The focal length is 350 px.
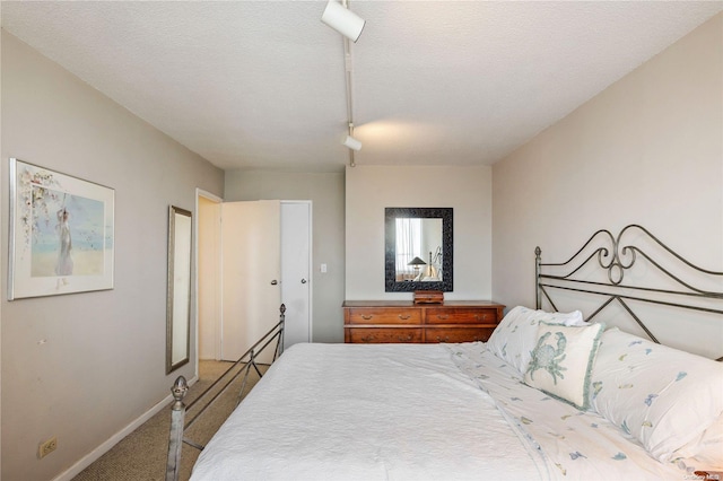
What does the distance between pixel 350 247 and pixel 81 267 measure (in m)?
2.57

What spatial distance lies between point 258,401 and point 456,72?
6.82 feet

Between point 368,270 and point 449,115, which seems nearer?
point 449,115

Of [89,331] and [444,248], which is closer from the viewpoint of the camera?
[89,331]

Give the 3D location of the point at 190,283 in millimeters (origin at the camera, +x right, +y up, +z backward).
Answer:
(-1810, -460, -3752)

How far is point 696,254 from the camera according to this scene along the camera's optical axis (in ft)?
5.38

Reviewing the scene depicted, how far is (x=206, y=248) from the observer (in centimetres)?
464

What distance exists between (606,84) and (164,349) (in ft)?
13.0

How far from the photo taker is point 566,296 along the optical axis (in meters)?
2.66

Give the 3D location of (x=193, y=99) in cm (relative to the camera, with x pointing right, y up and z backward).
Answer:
(-116, 97, -244)

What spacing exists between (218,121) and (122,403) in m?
2.26

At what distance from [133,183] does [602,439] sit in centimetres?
327

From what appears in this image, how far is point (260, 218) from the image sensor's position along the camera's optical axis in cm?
443

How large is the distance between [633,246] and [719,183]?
0.55 m

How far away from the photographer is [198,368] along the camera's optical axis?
13.1 feet

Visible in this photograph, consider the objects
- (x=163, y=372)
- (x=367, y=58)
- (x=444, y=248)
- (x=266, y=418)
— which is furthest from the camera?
(x=444, y=248)

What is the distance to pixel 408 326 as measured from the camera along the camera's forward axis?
3.77 m

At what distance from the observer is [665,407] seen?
1.30m

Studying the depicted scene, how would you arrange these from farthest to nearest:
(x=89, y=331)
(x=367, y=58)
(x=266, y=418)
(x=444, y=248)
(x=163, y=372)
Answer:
1. (x=444, y=248)
2. (x=163, y=372)
3. (x=89, y=331)
4. (x=367, y=58)
5. (x=266, y=418)

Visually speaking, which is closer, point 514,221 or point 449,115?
point 449,115

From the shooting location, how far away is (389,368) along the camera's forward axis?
2.23 metres

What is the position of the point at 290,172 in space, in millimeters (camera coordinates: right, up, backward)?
(-920, 890, -4621)

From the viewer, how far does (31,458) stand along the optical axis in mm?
1900
